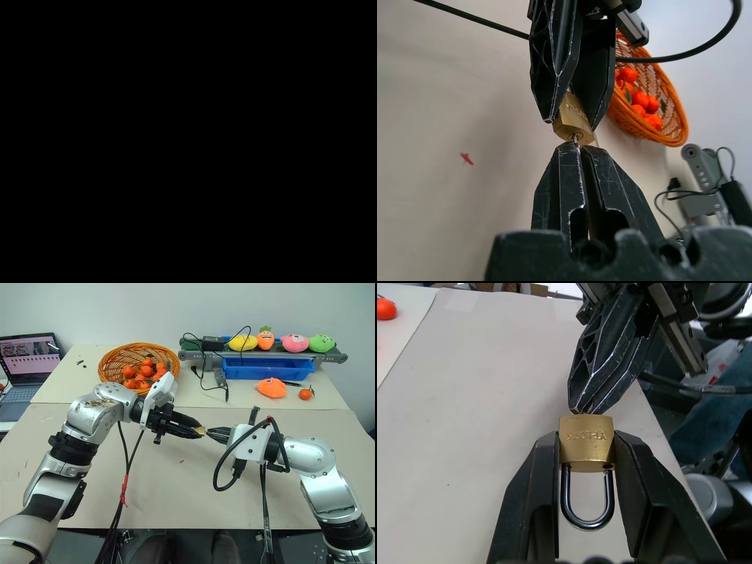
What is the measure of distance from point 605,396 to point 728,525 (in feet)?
1.21

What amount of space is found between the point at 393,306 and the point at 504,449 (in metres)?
0.39

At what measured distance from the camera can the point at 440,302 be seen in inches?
19.66

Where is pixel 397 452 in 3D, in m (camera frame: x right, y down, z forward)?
(-0.180, 0.030, 0.247)

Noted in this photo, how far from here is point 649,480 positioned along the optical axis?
0.214 ft

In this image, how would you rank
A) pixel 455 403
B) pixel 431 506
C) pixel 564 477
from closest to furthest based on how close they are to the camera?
pixel 564 477
pixel 431 506
pixel 455 403

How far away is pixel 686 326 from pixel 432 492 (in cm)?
24.9

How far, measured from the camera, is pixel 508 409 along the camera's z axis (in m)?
0.31

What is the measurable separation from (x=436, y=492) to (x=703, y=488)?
37.9 centimetres

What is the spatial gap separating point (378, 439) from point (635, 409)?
0.32 metres

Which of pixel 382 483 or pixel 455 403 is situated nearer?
pixel 382 483

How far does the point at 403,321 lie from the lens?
429 millimetres

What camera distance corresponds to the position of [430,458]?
0.25 m

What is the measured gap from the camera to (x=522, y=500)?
6.4cm

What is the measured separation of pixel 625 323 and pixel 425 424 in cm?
26.5

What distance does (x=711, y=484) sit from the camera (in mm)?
371

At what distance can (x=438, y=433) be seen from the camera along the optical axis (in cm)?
27.1

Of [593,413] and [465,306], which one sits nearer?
[593,413]

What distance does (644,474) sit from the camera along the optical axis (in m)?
0.07

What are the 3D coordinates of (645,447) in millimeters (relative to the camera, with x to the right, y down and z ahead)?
(28, 8, 79)

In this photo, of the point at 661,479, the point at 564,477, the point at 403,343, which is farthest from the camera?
the point at 403,343

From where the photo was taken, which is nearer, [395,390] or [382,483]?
[382,483]

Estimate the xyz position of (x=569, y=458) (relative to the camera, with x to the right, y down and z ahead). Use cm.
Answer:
(0.2, 1.3, 9.0)
